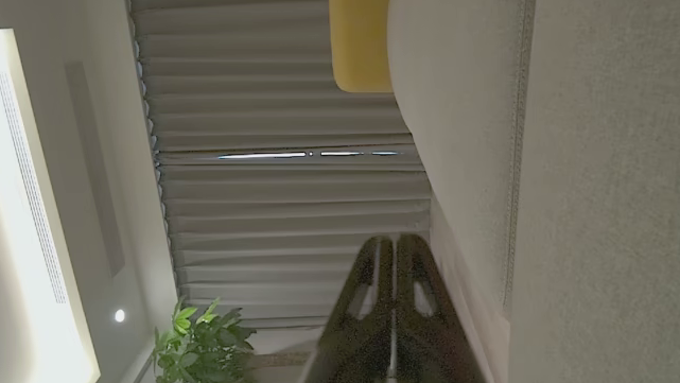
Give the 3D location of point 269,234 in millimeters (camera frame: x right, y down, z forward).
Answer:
(-536, 338, 4095)

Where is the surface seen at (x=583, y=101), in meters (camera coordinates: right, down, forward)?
(0.124, -0.046, 0.256)

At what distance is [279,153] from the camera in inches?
152.77

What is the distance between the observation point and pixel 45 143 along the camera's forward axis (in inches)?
124.50

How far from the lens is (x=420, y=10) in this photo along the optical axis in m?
1.136

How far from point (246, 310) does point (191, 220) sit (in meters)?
0.862

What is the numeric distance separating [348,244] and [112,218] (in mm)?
1723

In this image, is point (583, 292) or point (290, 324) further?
point (290, 324)

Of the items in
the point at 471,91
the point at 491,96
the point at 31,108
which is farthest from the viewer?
the point at 31,108

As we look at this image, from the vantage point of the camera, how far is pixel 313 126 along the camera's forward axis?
3807 mm

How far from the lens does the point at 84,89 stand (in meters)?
3.576

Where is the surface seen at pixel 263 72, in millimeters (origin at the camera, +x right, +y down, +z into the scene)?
(-522, -822, 3706)

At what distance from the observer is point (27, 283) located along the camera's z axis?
3.204 m

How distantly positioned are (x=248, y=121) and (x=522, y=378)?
3.598 metres

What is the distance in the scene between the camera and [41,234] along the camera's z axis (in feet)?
10.647

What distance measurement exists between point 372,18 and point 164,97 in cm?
180.2

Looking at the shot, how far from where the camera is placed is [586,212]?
0.253 metres

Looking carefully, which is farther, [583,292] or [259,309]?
[259,309]

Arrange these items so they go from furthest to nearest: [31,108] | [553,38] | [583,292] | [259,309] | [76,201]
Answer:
[259,309], [76,201], [31,108], [553,38], [583,292]

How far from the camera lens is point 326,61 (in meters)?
3.654

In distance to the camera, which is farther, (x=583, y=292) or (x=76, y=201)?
(x=76, y=201)

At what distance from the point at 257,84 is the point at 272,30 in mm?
381

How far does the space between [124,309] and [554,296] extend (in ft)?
13.787
